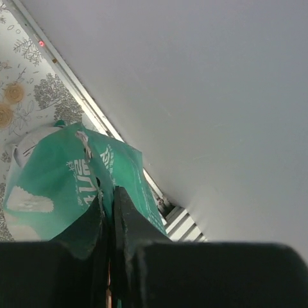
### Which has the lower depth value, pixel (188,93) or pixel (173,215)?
Pixel (188,93)

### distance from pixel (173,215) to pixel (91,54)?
349 millimetres

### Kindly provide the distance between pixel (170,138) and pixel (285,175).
158 millimetres

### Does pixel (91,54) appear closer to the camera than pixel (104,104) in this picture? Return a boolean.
True

